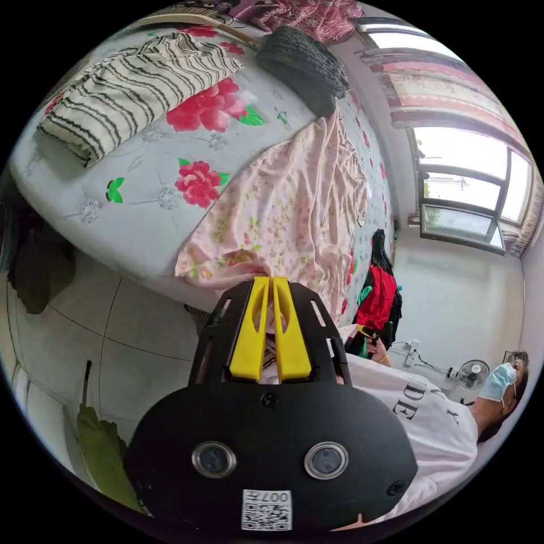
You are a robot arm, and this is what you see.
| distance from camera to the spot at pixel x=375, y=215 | 0.92 meters |
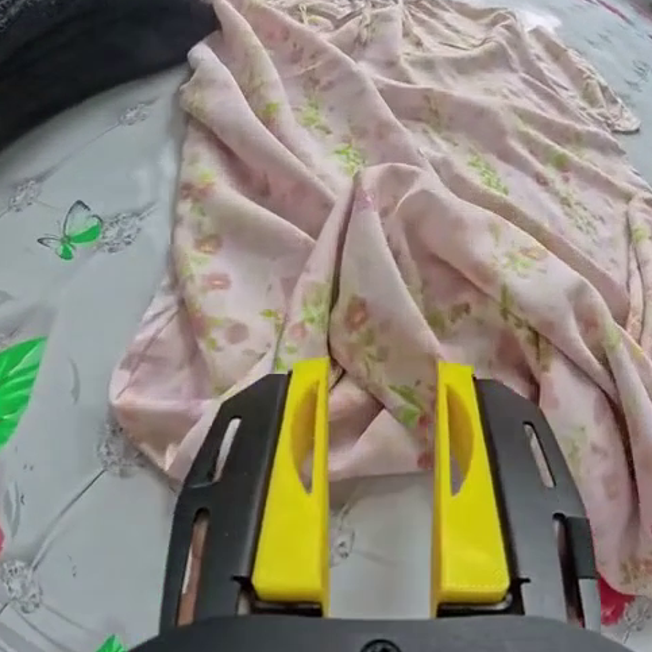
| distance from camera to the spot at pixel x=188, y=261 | 0.22 meters |
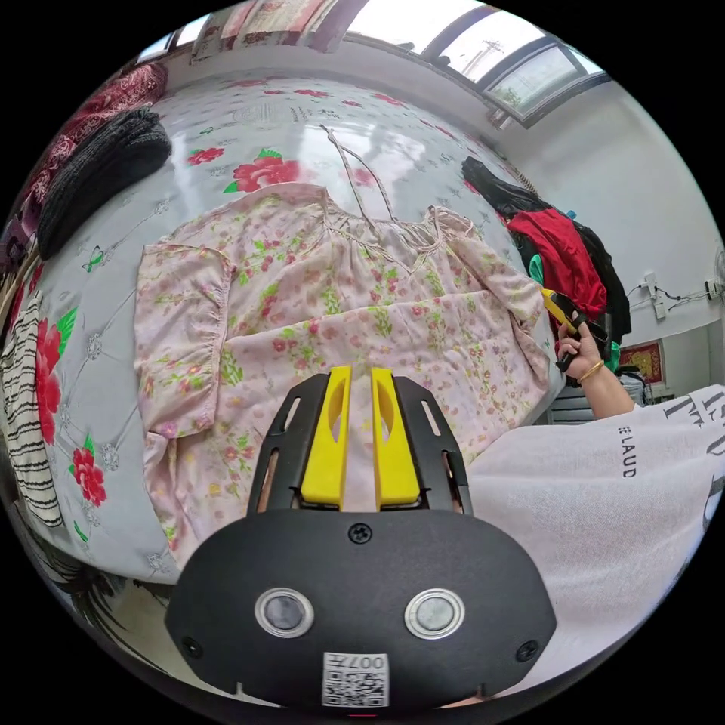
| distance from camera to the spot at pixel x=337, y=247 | 0.23 meters |
